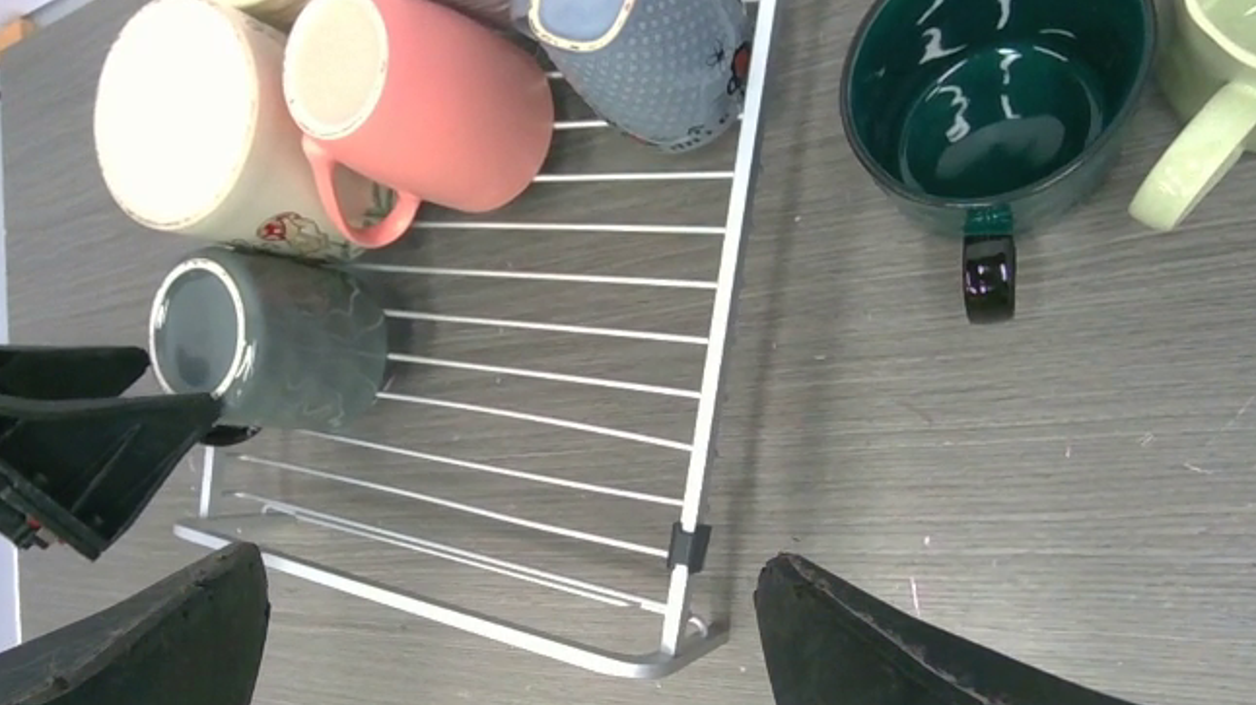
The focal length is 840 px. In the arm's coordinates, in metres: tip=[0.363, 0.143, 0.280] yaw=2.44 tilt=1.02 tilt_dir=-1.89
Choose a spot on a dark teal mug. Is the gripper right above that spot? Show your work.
Dark teal mug: pixel (998, 78)
Where the gripper would land: (831, 525)
Offset right in the image ≈ 0.071 m
Offset up in the image ≈ 0.178 m
Image right, in the arm's axes = (cos(yaw), sin(yaw)) = (cos(2.44), sin(2.44)) = (-0.764, 0.645)
Image up, in the arm's axes = (-sin(yaw), cos(yaw)) = (-0.645, -0.764)
Move = offset right * image right + offset up * image up = 0.071 * (-0.764, 0.645) + 0.178 * (-0.645, -0.764) = (-0.169, -0.090) m
New position = tip + move = (0.363, 0.143) + (-0.169, -0.090) = (0.194, 0.053) m
Distance to move = sqrt((-0.169)^2 + (-0.090)^2) = 0.191 m
Lined up (within 0.02 m)? 0.191 >= 0.02, so no
